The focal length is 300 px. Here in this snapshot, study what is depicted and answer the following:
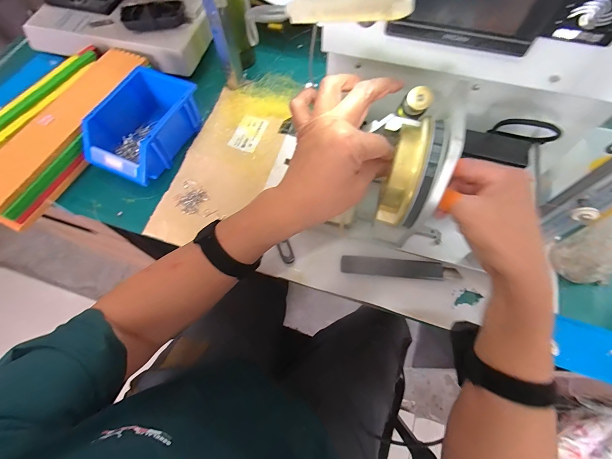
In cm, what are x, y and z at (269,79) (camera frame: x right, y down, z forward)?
(-7.7, -31.2, 62.0)

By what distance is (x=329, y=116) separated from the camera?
282 mm

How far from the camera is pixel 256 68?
0.635m

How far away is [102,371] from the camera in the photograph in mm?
266

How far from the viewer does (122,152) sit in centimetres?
52.5

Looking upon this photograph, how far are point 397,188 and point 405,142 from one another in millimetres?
45

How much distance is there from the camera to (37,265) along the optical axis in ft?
4.156

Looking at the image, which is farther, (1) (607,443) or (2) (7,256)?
(2) (7,256)

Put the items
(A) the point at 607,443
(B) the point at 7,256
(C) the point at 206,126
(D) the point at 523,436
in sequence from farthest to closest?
(B) the point at 7,256, (A) the point at 607,443, (C) the point at 206,126, (D) the point at 523,436

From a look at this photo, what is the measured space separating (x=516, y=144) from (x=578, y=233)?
16.5 cm

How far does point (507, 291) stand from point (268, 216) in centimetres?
23.1

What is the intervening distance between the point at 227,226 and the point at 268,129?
12.19 inches

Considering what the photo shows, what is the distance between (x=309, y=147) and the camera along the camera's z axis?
0.284 m

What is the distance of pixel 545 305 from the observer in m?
0.254

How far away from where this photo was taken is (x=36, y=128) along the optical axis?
0.504m

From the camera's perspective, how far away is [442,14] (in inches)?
10.96

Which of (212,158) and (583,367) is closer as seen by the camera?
(583,367)

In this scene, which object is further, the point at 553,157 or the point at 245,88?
the point at 245,88

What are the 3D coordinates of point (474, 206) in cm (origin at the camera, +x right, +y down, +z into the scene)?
(15.4, -2.1, 27.3)

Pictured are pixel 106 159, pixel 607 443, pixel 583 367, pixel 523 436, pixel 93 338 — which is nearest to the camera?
pixel 523 436

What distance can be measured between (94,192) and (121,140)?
0.101 metres

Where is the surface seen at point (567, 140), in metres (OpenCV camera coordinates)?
(0.355, -0.120, 0.404)

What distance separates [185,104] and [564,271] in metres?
0.629
